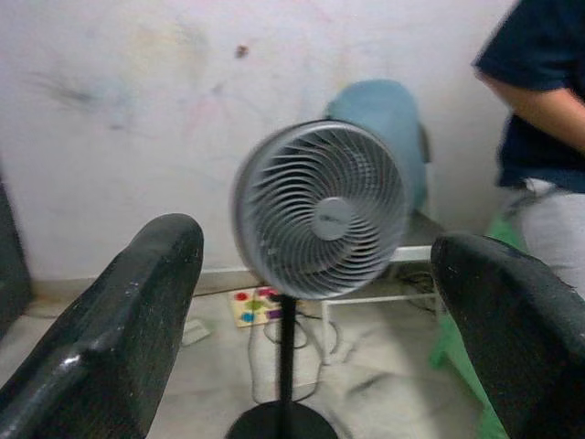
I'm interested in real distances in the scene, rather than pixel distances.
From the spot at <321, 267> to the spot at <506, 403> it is 50 cm.
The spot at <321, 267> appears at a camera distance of 57 cm.
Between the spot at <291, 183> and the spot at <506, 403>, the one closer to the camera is the spot at <506, 403>.
